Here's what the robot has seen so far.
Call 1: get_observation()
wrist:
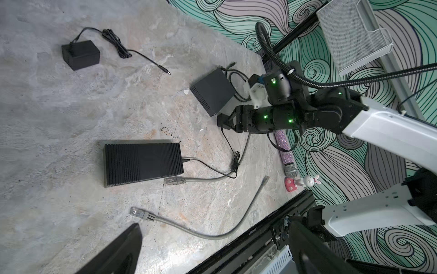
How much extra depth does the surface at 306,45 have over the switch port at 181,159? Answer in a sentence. Taking the switch port at 181,159 as the reference, the surface at 306,45 is farther away by 0.426 m.
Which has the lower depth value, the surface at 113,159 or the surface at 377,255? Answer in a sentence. Checking the surface at 113,159 against the surface at 377,255, the one with less depth is the surface at 113,159.
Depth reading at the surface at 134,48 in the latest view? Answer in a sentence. The surface at 134,48 in the latest view has a depth from the camera of 0.381 m.
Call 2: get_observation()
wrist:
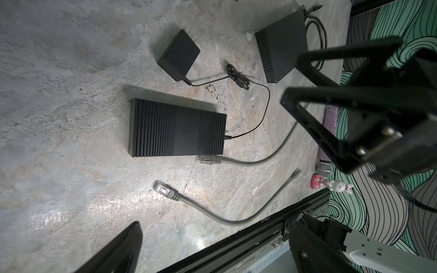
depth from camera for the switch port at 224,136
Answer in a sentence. The photo places the switch port at 224,136 at a depth of 0.262 m.
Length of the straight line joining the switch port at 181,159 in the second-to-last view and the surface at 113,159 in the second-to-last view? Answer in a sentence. distance from the switch port at 181,159 in the second-to-last view to the surface at 113,159 in the second-to-last view is roughly 0.127 m
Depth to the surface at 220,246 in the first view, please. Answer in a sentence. The depth of the surface at 220,246 in the first view is 0.369 m.
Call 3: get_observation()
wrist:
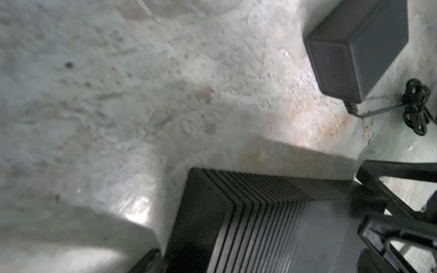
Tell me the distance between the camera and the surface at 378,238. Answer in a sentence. The depth of the surface at 378,238 is 0.118 m.
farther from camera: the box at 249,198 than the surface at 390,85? nope
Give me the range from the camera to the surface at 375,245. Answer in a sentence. The range from the camera to the surface at 375,245 is 0.120 m.
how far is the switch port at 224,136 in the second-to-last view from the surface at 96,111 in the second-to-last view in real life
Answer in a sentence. The distance from the surface at 96,111 in the second-to-last view to the switch port at 224,136 in the second-to-last view is 0.177 m.
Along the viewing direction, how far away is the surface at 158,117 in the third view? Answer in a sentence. From where the picture was taken, the surface at 158,117 in the third view is about 0.090 m away.
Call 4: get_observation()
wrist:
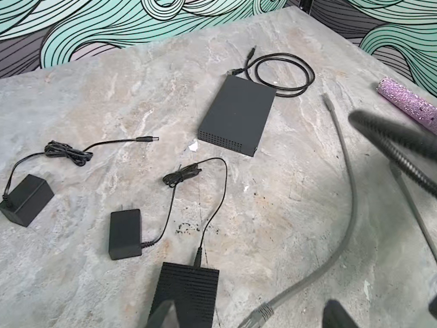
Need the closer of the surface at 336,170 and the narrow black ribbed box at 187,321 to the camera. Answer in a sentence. Looking at the surface at 336,170 and the narrow black ribbed box at 187,321, what sits nearer the lens is the narrow black ribbed box at 187,321.
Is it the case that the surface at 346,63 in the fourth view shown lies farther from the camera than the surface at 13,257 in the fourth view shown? yep
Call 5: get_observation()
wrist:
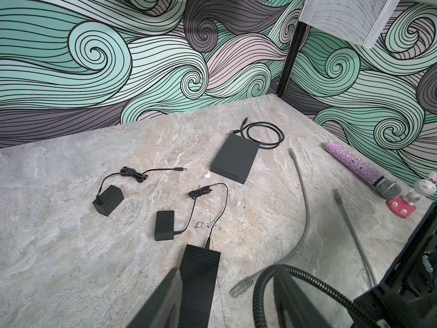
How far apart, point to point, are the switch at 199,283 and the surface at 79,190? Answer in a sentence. The actual distance between the switch at 199,283 and the surface at 79,190 is close to 0.337 m.
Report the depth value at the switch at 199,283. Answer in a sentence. The switch at 199,283 sits 0.300 m from the camera.
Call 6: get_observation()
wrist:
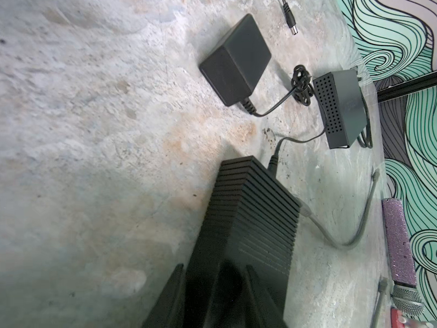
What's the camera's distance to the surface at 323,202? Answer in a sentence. The photo places the surface at 323,202 at a depth of 0.247 m.
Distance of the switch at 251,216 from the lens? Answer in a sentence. Relative to the camera, the switch at 251,216 sits at a depth of 0.106 m.
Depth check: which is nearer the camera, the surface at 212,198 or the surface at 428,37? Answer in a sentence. The surface at 212,198 and the surface at 428,37 differ in depth, and the closer of them is the surface at 212,198.
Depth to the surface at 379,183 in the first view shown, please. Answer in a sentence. From the lens, the surface at 379,183 in the first view shown is about 0.602 m away.
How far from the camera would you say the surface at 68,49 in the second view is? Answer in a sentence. Relative to the camera, the surface at 68,49 in the second view sits at a depth of 0.158 m.
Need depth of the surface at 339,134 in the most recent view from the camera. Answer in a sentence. The distance between the camera and the surface at 339,134 in the most recent view comes out to 0.273 m.
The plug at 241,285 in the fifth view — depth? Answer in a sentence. The plug at 241,285 in the fifth view has a depth from the camera of 0.323 m.
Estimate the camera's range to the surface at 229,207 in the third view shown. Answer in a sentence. Seen from the camera, the surface at 229,207 in the third view shown lies at a depth of 0.082 m.
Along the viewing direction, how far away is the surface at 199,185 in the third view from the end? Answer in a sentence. Relative to the camera, the surface at 199,185 in the third view from the end sits at a depth of 0.442 m.
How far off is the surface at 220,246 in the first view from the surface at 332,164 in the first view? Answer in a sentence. Going straight from the surface at 332,164 in the first view to the surface at 220,246 in the first view covers 0.647 m.
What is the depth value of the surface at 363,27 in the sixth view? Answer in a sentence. Relative to the camera, the surface at 363,27 in the sixth view sits at a depth of 0.532 m.
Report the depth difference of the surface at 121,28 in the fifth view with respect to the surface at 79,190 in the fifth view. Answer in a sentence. The surface at 121,28 in the fifth view is farther from the camera than the surface at 79,190 in the fifth view by 0.079 m.
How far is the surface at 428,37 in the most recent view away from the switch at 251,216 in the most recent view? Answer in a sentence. Taking depth into account, the surface at 428,37 in the most recent view and the switch at 251,216 in the most recent view are 0.794 m apart.
